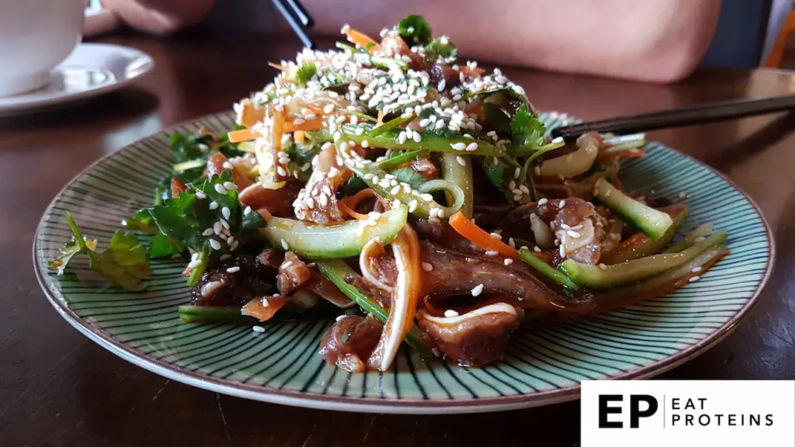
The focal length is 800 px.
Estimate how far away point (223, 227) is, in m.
0.28
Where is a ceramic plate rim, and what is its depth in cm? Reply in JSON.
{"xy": [383, 402], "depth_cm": 20.5}
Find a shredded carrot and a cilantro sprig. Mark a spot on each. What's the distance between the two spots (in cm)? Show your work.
Shredded carrot: pixel (480, 236), depth ≈ 26.4 cm
Cilantro sprig: pixel (109, 260), depth ≈ 27.3 cm
Difference across the image ≈ 12.6 cm
Depth difference = 27.3 - 26.4 = 0.9 cm
Distance = sqrt(difference across the image^2 + depth difference^2) = sqrt(12.6^2 + 0.9^2) = 12.6 cm
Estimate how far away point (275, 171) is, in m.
0.30
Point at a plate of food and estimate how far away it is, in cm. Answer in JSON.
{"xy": [400, 244], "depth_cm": 25.8}
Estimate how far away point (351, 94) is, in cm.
30.2
